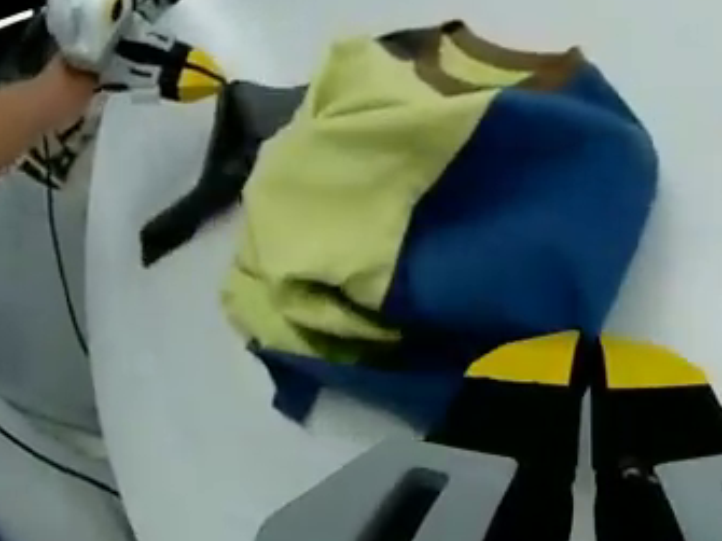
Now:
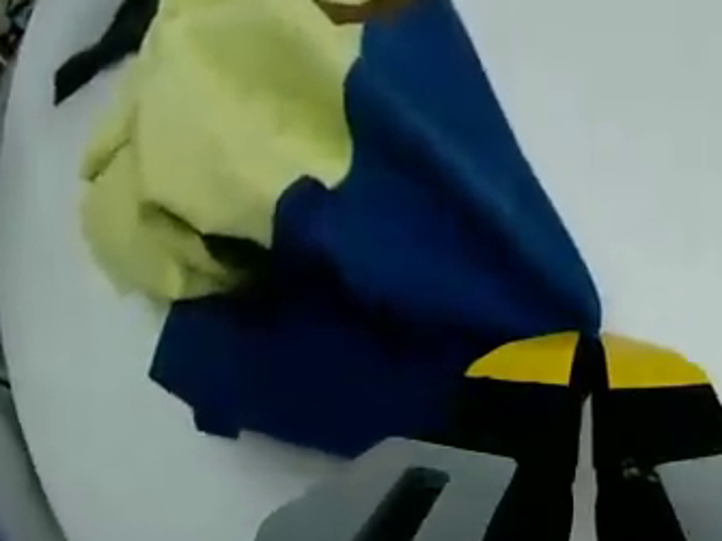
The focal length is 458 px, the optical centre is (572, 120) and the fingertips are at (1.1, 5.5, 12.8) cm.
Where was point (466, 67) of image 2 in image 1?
[626, 132]
